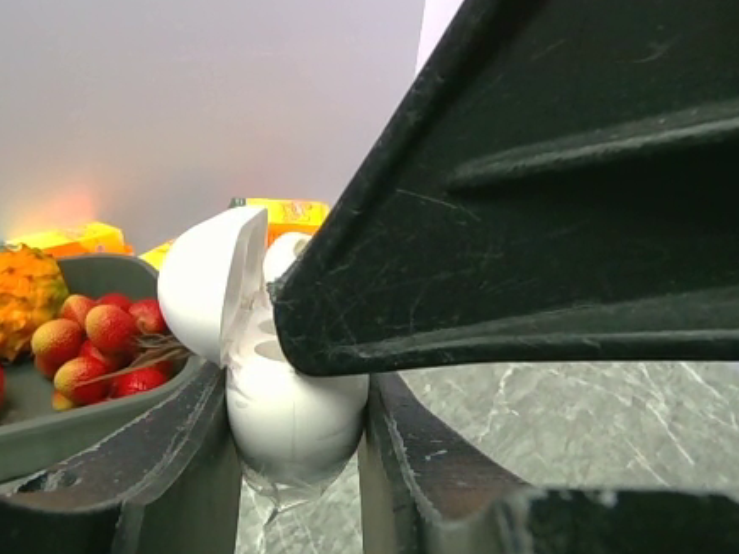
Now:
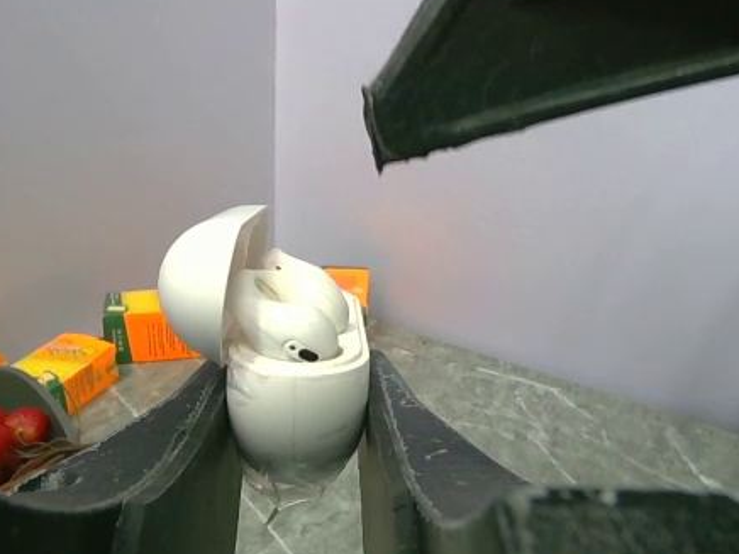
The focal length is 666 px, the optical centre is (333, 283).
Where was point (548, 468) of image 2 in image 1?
[665, 442]
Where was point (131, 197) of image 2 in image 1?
[266, 103]
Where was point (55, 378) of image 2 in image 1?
hidden
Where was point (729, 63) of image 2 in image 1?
moved
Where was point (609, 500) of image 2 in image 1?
on the gripper
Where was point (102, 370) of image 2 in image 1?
hidden
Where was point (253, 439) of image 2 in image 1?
moved
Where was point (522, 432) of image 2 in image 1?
[641, 400]
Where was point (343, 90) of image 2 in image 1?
hidden
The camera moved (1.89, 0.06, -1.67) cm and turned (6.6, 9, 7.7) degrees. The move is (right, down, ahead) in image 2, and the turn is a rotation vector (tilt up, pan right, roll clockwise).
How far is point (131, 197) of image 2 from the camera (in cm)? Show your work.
Match in image 1: (266, 103)
Lens distortion: small
With the camera's turn undone = (266, 103) rotated by (-6.6, -9, -7.7) degrees = (142, 196)
Disparity in x = 142 − 131 = 11 px
Pixels from centre = 142 − 333 = -191 px
Depth = (focal length × move right − pixels from centre × move ahead) / disparity = (666 × 1.89 − (-191) × (-1.67)) / 11 = (1258.74 − 318.97) / 11 = 939.77 / 11 = 85.4 cm
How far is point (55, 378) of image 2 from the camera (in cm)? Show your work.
Match in image 1: hidden, so can't triangulate
Depth by eye ≈ 67.9 cm
